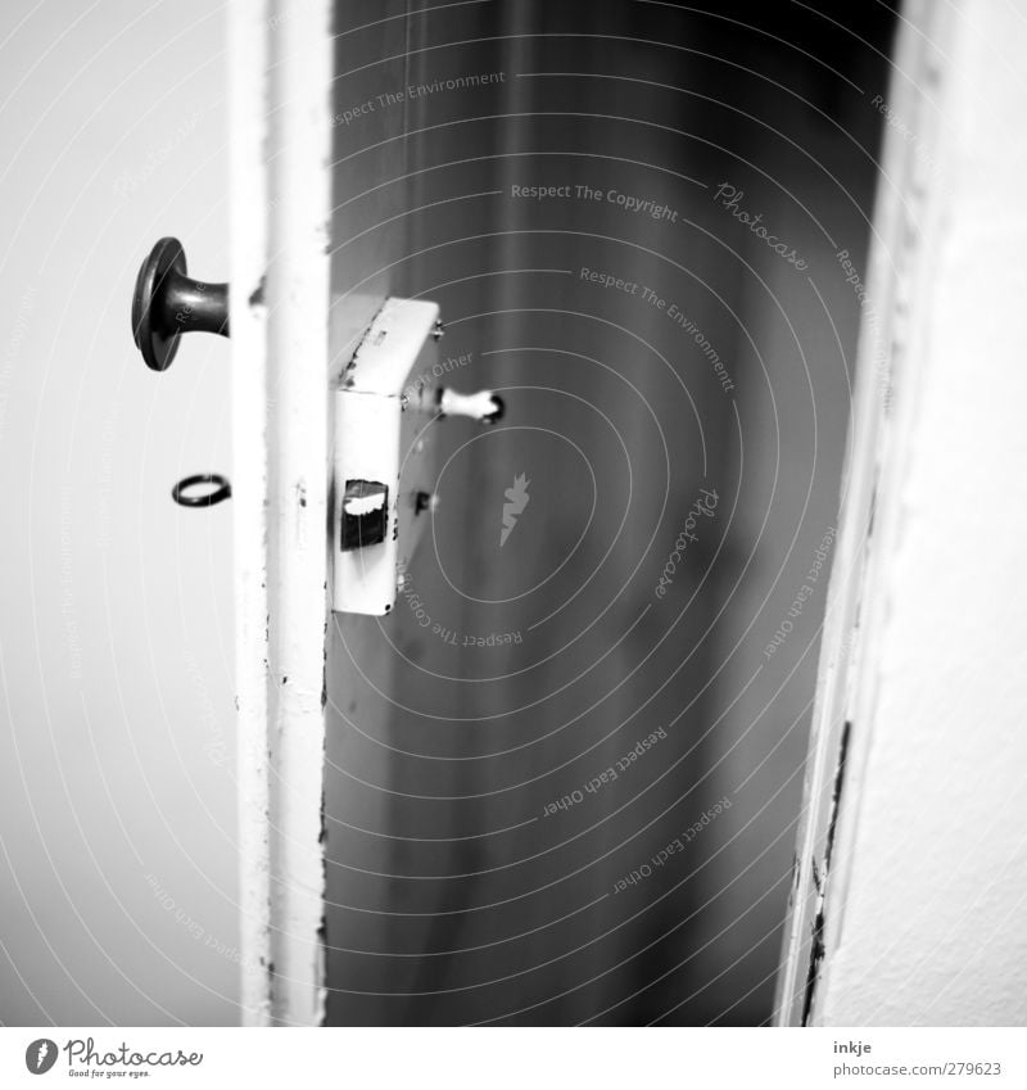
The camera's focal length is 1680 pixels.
> How long would a straight line from the surface at (3,533) to the lock face plate @ (384,456) be? Roughly is fine.
about 27 centimeters
> Along the viewing direction, how far away is the surface at (535,162)? Roughly is fine.
about 102 centimeters
> How much farther off is the surface at (493,271) than the dark doorknob @ (173,304)? Roughly is fine.
about 31 centimeters
> Which is the closer of the two, the lock face plate or the surface at (3,533)?
the lock face plate
